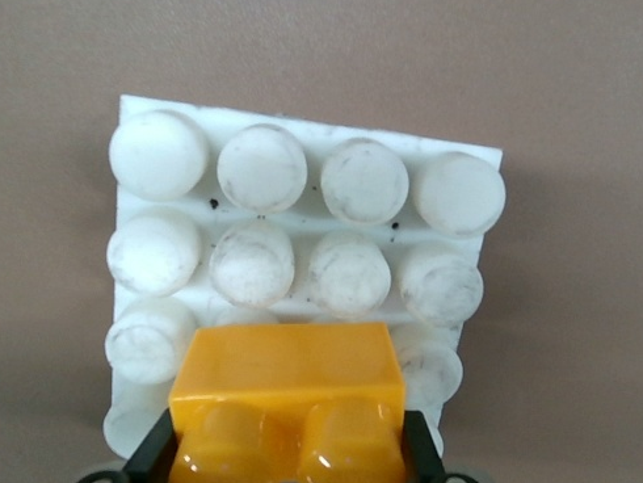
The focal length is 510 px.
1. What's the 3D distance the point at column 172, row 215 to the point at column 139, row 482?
Around 8.1 centimetres
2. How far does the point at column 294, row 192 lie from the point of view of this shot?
Around 15.6 centimetres
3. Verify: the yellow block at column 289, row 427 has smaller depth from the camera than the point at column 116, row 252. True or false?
True
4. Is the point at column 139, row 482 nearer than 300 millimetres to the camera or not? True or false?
True
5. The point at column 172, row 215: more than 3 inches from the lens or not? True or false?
True
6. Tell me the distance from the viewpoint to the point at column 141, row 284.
Around 16.1 centimetres
